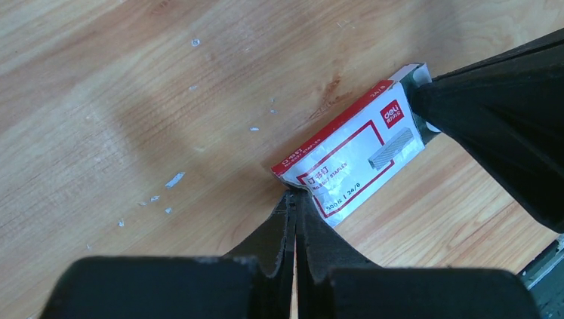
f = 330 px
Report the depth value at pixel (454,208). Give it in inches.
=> 7.6 inches
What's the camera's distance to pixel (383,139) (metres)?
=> 0.147 metres
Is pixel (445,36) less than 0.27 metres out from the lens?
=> yes
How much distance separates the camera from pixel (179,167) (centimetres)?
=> 13.3 centimetres
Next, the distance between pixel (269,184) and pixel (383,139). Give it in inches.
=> 2.2 inches
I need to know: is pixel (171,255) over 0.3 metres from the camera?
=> no
